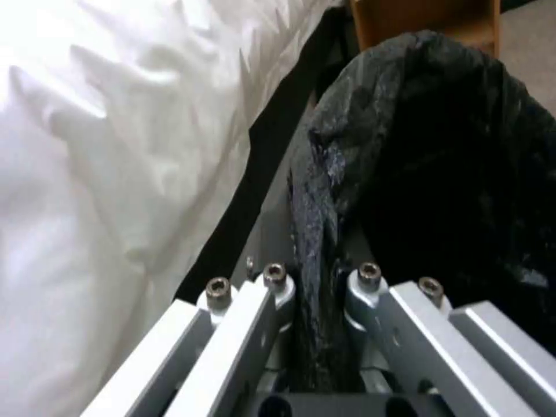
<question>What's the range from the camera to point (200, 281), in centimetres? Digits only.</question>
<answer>37.5</answer>
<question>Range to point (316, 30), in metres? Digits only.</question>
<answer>0.854</answer>
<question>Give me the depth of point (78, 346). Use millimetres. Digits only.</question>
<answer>209</answer>
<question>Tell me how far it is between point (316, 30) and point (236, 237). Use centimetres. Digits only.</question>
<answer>62.1</answer>
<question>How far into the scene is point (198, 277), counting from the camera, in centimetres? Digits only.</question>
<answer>37.0</answer>
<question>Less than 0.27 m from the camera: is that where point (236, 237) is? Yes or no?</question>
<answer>No</answer>
